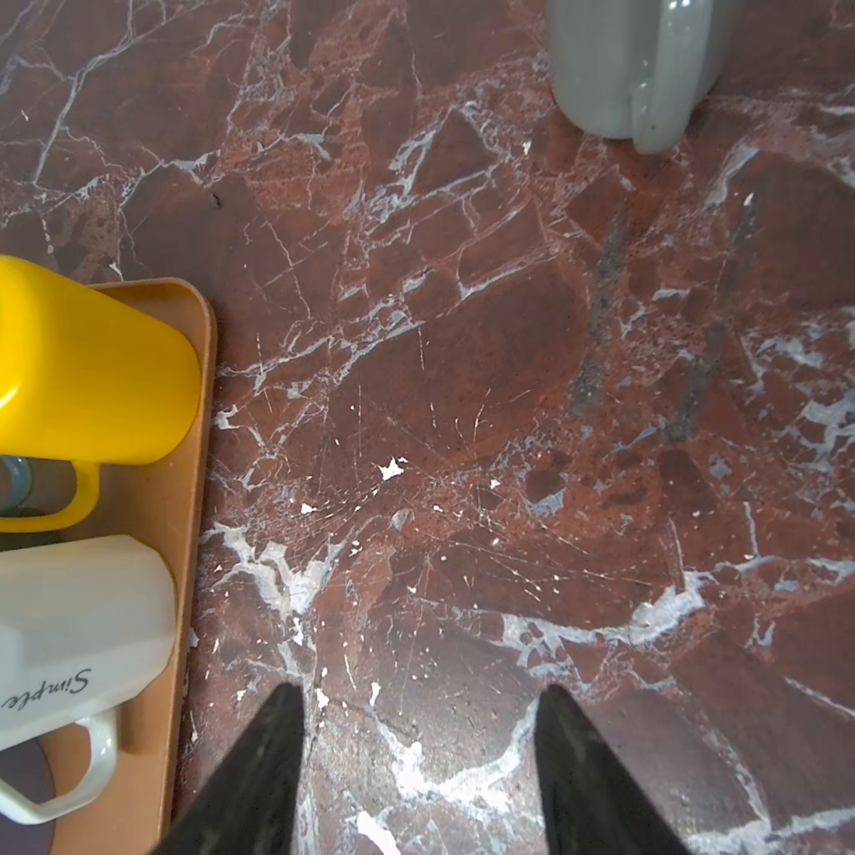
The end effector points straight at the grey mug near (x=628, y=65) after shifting 0.087 m to the right and 0.123 m up.
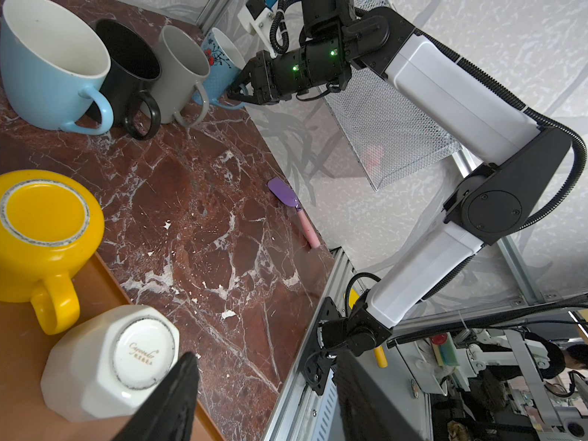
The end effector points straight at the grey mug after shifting 0.118 m to the left and 0.105 m up.
